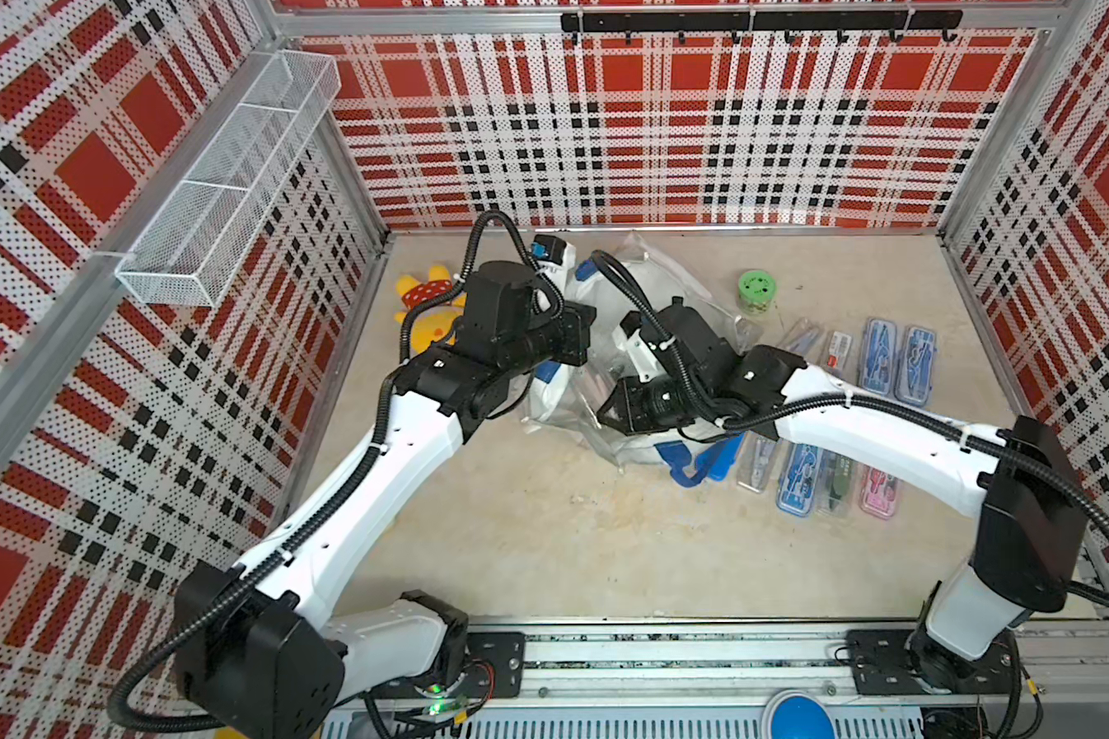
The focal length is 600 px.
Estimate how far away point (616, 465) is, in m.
0.720
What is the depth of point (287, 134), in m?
0.779
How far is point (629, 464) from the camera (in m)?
0.722
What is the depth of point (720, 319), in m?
0.740
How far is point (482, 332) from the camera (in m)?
0.578
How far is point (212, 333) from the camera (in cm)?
79.4
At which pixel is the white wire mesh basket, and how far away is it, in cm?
(189, 251), 69.5 cm
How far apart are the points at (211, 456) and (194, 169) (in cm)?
37.1
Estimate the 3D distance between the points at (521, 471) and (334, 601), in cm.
47.6
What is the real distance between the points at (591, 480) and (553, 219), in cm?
58.0
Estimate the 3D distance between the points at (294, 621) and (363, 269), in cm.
96.4
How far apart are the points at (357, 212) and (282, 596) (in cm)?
91.4
